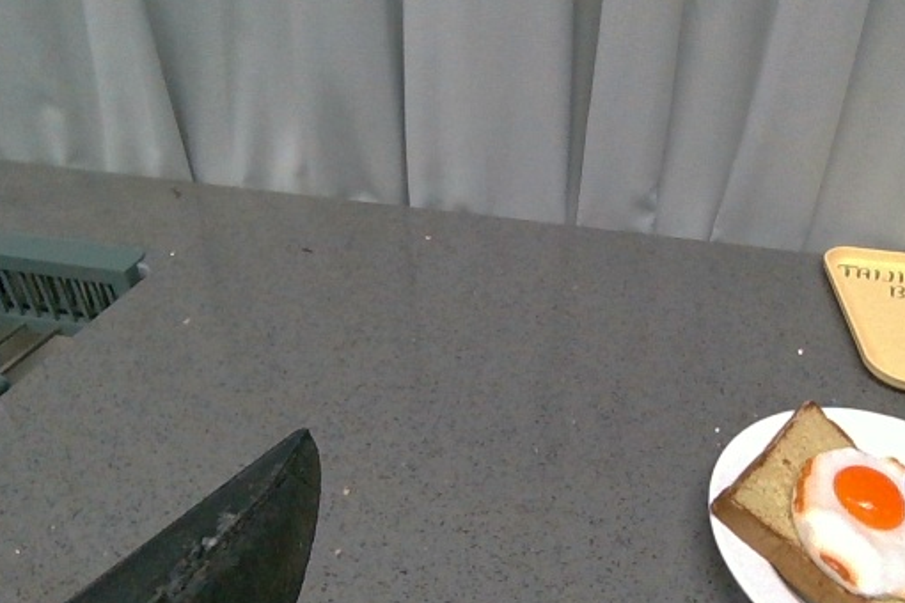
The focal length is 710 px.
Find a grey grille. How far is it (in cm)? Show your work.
Location: (47, 272)
Edges: (53, 328), (62, 240)
Apparent span = sqrt((62 - 53)^2 + (328 - 240)^2) = 88 px
Actual span: about 8.3 cm
Depth = focal length * actual span / apparent span = 710 * 8.3 / 88 = 67.0 cm
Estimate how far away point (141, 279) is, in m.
0.643
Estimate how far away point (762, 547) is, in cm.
38.3
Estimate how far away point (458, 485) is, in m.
0.439
